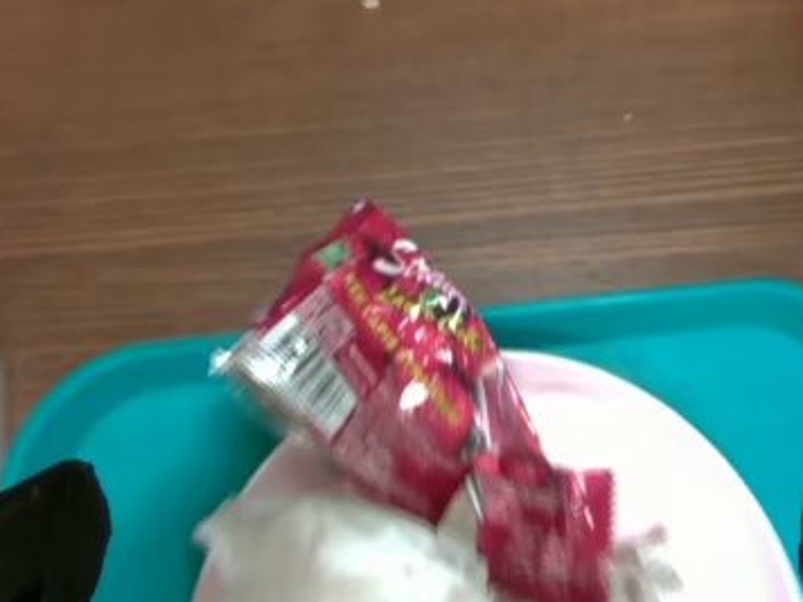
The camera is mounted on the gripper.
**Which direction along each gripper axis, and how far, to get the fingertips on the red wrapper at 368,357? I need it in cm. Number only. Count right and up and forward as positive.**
[-2.5, -5.2, 10.7]

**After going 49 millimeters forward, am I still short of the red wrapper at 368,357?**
Yes.

